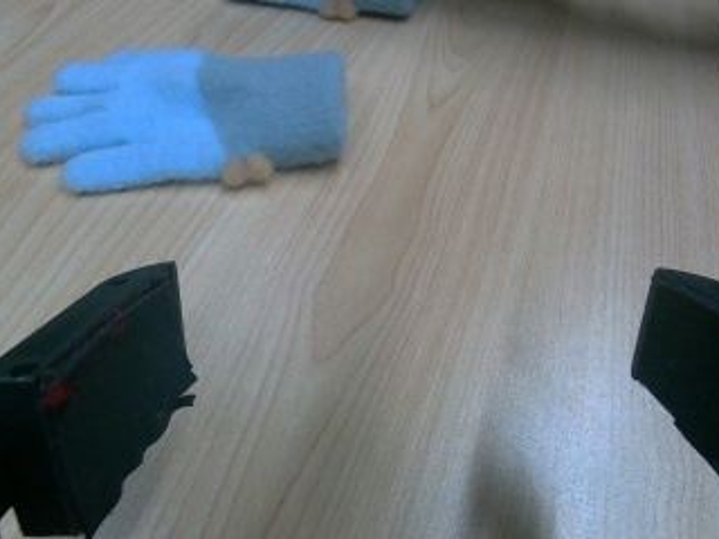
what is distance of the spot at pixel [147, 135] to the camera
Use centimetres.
around 18.9 cm

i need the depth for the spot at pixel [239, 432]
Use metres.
around 0.129 m

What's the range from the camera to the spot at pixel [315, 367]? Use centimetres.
around 14.1 cm

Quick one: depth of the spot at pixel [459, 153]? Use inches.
around 7.8 in

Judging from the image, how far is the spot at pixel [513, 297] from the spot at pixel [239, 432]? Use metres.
around 0.091 m

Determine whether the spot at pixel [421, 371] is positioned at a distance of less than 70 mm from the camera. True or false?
false

